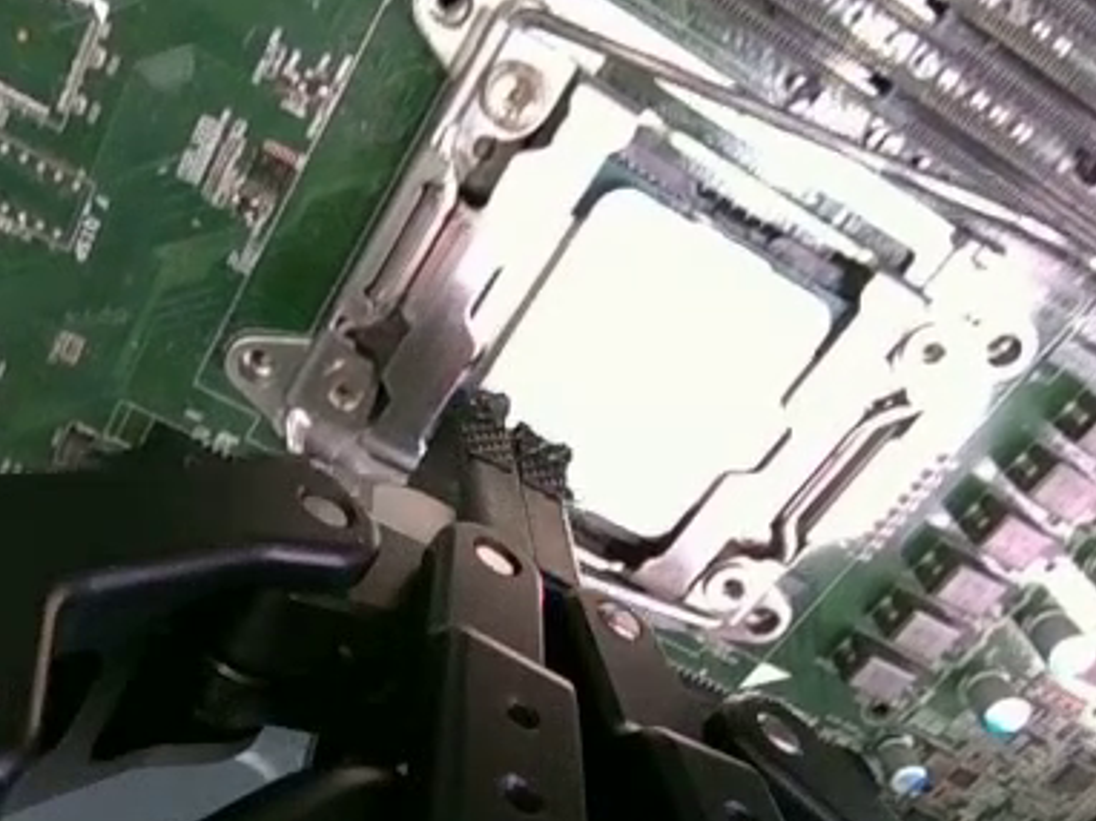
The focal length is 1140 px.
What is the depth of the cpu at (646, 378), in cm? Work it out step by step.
Physical span ≈ 4.3 cm
Edges: (577, 499), (728, 238)
Span in the image = √((728 - 577)² + (499 - 238)²) = 302 px
Depth = focal length · physical span / span in the image = 1140 · 4.3 / 302 = 16.2 cm
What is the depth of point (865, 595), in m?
0.19
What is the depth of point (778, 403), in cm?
16.3
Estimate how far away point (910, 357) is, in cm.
16.0
